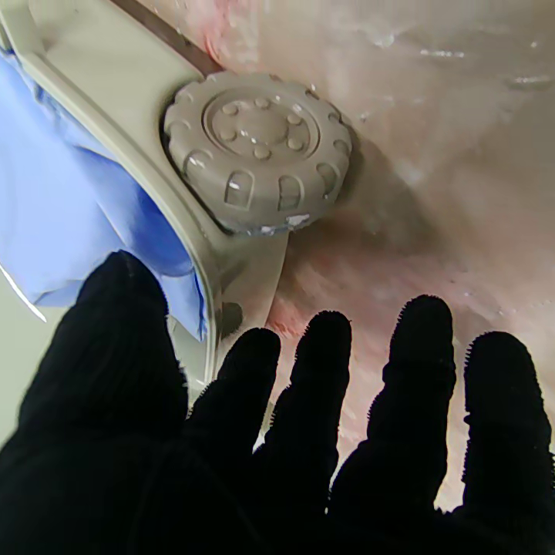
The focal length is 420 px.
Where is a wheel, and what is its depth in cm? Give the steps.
Location: (258, 137)
Opposite edges: (168, 150), (348, 158)
Span in pixels = √((348 - 168)² + (158 - 150)²) = 180 px
True span ≈ 5.3 cm
Distance = focal length × true span / span in pixels = 420 × 5.3 / 180 = 12.4 cm
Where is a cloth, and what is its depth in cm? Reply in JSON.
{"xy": [60, 206], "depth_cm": 14.0}
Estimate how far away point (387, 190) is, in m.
0.145
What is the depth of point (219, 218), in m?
0.118
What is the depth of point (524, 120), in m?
0.104
